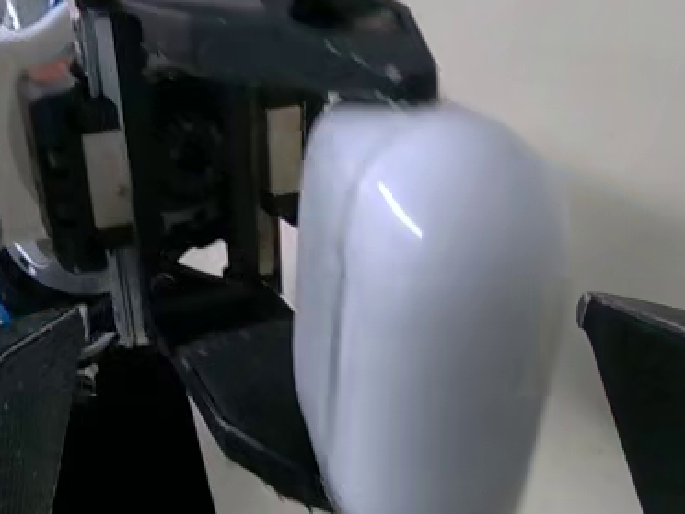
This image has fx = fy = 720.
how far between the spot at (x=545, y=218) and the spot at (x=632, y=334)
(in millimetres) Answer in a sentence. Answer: Measured in 3D, the distance from the spot at (x=545, y=218) to the spot at (x=632, y=334) is 21 mm.
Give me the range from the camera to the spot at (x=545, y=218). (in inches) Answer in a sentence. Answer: Relative to the camera, the spot at (x=545, y=218) sits at a depth of 3.1 in.
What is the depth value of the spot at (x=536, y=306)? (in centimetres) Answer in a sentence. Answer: The z-distance from the camera to the spot at (x=536, y=306) is 7.9 cm.
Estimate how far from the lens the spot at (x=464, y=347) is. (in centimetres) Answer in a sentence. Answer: The estimated depth of the spot at (x=464, y=347) from the camera is 7.2 cm.
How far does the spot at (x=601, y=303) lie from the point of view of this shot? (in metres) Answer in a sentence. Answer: The distance between the lens and the spot at (x=601, y=303) is 0.094 m.
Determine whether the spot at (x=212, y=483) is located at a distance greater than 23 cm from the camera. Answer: Yes.
